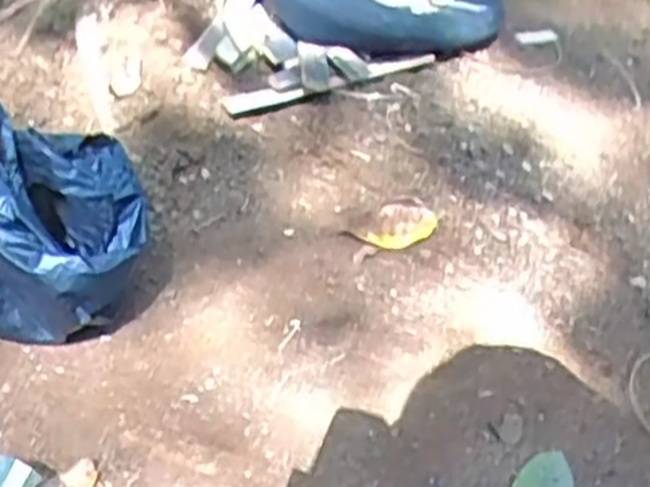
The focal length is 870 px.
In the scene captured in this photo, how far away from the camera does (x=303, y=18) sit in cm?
97.4

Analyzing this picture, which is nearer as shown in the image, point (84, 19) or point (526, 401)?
point (526, 401)

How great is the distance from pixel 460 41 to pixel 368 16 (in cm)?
13.5

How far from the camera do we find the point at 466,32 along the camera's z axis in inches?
41.53

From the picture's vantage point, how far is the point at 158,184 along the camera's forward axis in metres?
0.864

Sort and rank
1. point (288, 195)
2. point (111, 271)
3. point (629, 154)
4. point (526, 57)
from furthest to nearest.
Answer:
1. point (526, 57)
2. point (629, 154)
3. point (288, 195)
4. point (111, 271)

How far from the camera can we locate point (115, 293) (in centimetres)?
68.8

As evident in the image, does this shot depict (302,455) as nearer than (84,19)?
Yes

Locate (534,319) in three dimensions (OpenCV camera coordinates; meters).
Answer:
(0.196, 0.071, 0.827)

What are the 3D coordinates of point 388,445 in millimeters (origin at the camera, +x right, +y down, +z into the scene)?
(51, 163, 707)

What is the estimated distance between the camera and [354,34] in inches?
39.53

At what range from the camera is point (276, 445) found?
2.245 feet

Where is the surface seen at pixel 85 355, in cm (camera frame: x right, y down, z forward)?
(-20.2, 9.5, 72.8)

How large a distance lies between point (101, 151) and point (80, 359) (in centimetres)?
17.6

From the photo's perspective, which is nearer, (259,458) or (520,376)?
(259,458)

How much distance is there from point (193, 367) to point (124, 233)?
12.5cm

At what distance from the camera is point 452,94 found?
103.3 cm

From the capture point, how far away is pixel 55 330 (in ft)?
2.301

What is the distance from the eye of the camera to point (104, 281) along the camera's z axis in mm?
669

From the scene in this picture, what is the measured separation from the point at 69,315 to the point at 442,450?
0.318 m

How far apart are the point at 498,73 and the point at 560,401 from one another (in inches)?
18.73

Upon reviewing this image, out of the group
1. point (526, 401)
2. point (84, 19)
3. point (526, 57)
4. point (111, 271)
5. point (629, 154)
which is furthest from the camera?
point (526, 57)

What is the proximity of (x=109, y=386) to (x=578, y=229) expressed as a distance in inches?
20.04
